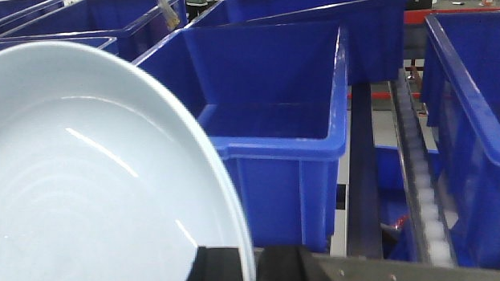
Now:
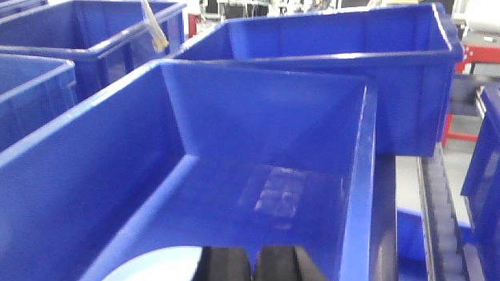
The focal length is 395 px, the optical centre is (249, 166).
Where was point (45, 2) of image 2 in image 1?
[62, 5]
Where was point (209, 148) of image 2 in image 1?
[225, 97]
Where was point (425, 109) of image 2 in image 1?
[387, 42]
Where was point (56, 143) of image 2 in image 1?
hidden
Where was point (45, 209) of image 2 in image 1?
hidden
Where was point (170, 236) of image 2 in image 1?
hidden
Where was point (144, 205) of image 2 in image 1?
hidden
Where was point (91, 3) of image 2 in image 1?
out of view
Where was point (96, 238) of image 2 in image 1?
hidden
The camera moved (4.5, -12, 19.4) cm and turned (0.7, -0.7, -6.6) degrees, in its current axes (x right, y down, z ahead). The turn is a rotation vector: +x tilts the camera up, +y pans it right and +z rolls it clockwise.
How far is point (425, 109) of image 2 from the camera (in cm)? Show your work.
In image 1: (387, 42)
Lens distortion: small
With the camera's turn undone = (387, 42) rotated by (-0.7, 0.7, 6.6) degrees = (405, 64)
Parallax in y = 64 - 109 = -45 px
Pixels from centre = 64 - 166 = -102 px
Depth = (focal length · move down - pixels from centre · move ahead) / parallax = (395 · (-12) - (-102) · 19.4) / (-45) = (-4740 - (-1978.8)) / (-45) = -2761.2 / (-45) = 61.4 cm
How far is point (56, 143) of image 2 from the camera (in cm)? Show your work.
In image 1: hidden, so can't triangulate
Depth ≈ 43.9 cm
